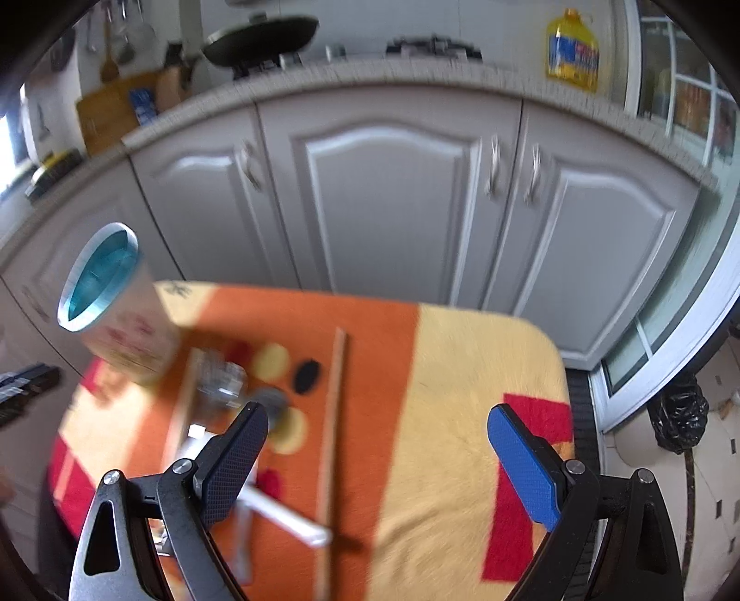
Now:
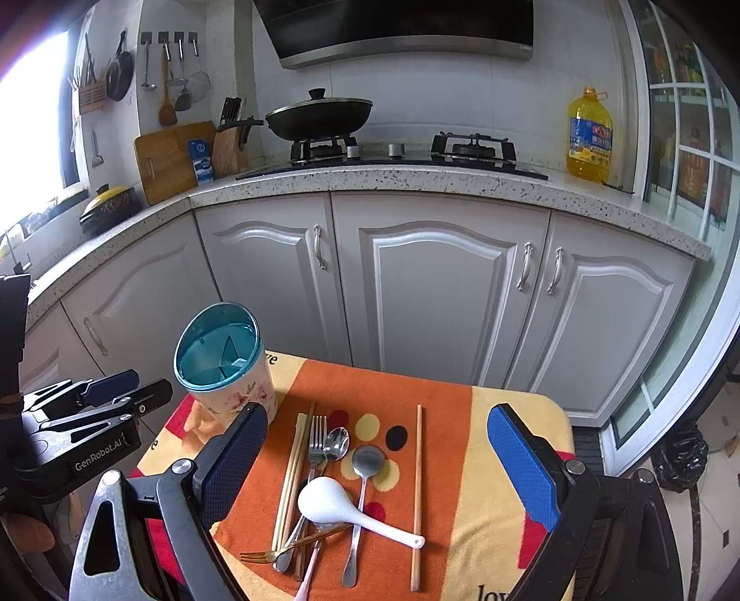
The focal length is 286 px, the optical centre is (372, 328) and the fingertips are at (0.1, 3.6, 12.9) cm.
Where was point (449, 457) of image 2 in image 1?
[378, 406]
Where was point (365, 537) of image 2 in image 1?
[255, 520]
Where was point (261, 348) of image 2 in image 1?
[137, 271]
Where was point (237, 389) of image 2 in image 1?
[107, 321]
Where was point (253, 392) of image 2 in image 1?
[129, 324]
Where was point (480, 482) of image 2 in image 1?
[424, 448]
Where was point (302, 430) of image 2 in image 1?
[194, 371]
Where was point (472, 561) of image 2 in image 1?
[410, 568]
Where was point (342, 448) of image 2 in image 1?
[234, 392]
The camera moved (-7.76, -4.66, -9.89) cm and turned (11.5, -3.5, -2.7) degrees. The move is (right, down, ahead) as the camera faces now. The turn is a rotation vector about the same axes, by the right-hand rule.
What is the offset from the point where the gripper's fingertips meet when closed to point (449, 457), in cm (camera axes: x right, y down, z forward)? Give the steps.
Match in image 1: (378, 406)
Lens distortion: too large to triangulate
Depth by eye ≈ 30.9 cm
Right of the camera ≈ 9.3 cm
Down from the camera ≈ 15.6 cm
From the fingertips = (right, down, depth) - fingertips = (9.3, 15.6, 30.9) - (0.1, 3.6, 12.9) = (9.2, 12.0, 18.0) cm
Between the fingers? no
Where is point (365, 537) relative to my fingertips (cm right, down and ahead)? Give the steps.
Match in image 1: (255, 520)
Lens distortion: too large to triangulate
Depth by eye ≈ 23.9 cm
Right of the camera ≈ -0.8 cm
Down from the camera ≈ 21.8 cm
From the fingertips = (right, down, depth) - fingertips = (-0.8, 21.8, 23.9) - (0.1, 3.6, 12.9) = (-0.9, 18.2, 11.0) cm
Between the fingers? no
